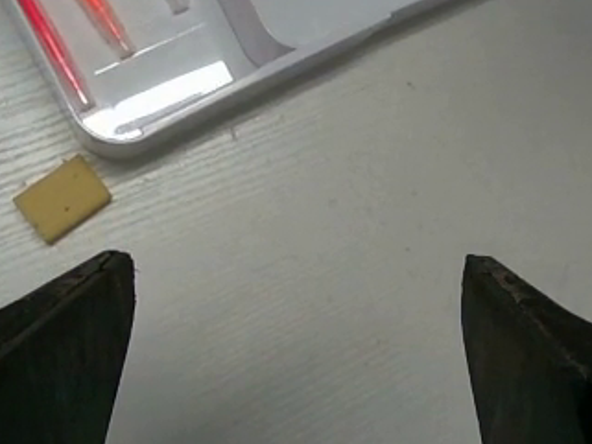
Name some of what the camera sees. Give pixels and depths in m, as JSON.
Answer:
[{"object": "beige eraser", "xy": [63, 199], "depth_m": 0.292}]

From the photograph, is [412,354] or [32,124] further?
[412,354]

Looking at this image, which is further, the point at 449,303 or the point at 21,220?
the point at 449,303

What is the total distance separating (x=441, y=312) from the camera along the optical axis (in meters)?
0.342

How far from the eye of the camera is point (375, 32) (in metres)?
0.346

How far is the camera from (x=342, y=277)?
331 millimetres

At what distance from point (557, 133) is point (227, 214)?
17.6 cm

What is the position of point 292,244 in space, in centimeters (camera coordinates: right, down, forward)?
(-0.1, 1.0, 32.6)

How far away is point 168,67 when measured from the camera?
31.5cm

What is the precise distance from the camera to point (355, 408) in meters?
0.328

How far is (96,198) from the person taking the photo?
0.968ft

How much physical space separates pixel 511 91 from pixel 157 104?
17.7cm

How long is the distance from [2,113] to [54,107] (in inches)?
0.80

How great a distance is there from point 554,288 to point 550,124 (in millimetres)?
84

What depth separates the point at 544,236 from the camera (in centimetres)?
36.0

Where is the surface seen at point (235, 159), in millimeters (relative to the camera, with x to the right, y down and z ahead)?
(-27, -28, 323)

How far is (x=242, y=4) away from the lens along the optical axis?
305mm
